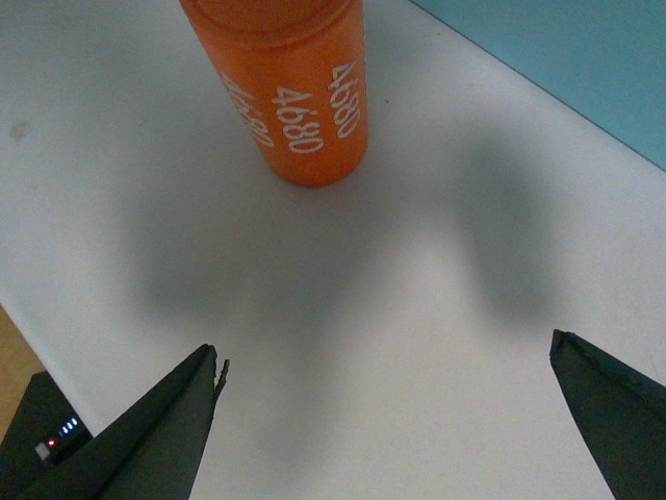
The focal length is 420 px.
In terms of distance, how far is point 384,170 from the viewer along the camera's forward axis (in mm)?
175

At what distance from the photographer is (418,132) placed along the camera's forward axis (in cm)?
17.8

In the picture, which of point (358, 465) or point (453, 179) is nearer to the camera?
point (358, 465)

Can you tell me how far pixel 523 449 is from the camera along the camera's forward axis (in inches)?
5.68

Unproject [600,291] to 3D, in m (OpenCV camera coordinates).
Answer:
(0.101, 0.014, 0.155)

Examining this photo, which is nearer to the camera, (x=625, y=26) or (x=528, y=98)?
(x=625, y=26)

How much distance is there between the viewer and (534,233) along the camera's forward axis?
0.163 metres

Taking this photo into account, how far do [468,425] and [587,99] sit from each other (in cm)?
12.9

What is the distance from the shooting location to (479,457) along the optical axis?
0.476ft

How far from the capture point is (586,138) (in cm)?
17.1

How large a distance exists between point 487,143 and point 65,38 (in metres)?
0.211

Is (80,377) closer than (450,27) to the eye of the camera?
Yes

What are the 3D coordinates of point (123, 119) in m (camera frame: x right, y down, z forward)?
(-0.098, -0.063, 0.191)

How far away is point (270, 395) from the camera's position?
0.513 ft

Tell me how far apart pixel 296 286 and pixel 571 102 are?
13.1 centimetres

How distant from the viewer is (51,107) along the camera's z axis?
0.638 feet

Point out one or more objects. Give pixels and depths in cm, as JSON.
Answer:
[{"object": "cylinder", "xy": [290, 95], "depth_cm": 11.6}]

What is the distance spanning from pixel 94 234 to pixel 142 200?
0.081 ft
